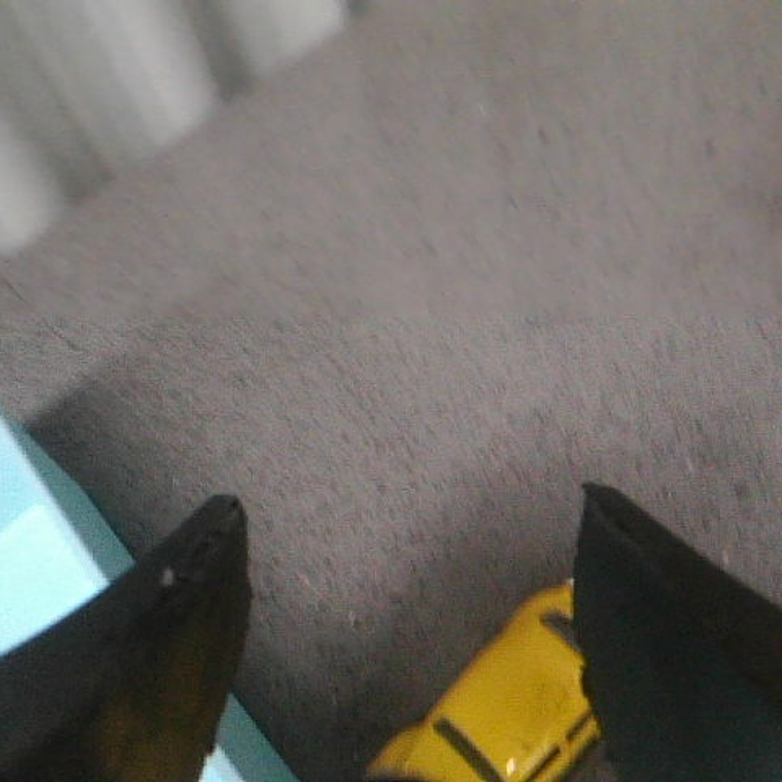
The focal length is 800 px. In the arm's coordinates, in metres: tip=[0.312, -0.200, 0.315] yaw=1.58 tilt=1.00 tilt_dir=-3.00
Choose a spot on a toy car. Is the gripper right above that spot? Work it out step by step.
Toy car: at (512, 720)
Where the gripper would land: (480, 771)
Gap right in the picture ~ 0.010 m
Gap up in the picture ~ 0.014 m
Picture right, in the arm's axes = (cos(yaw), sin(yaw)) = (cos(1.58), sin(1.58)) = (-0.009, 1.000)
Picture up, in the arm's axes = (-sin(yaw), cos(yaw)) = (-1.000, -0.009)
Move = gap right * picture right + gap up * picture up = 0.010 * (-0.009, 1.000) + 0.014 * (-1.000, -0.009) = (-0.014, 0.010) m
Target = tip + move = (0.312, -0.200) + (-0.014, 0.010) = (0.298, -0.190) m
Distance to move = sqrt((-0.014)**2 + 0.010**2) = 0.017 m
Lined up (within 0.02 m)? 0.017 < 0.02, so yes
